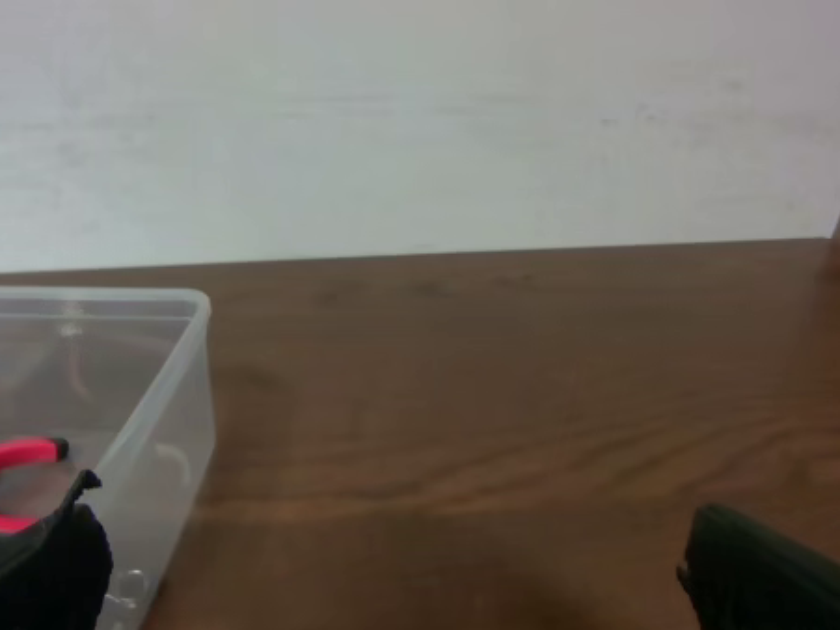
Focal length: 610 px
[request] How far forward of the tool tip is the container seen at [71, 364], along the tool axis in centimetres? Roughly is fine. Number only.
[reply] 26
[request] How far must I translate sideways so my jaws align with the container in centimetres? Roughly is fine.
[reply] 20 to the left
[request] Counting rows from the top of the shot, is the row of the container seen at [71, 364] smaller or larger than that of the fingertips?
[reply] smaller
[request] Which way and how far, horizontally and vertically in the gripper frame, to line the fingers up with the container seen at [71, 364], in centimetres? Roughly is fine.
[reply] 20 to the left, 10 down
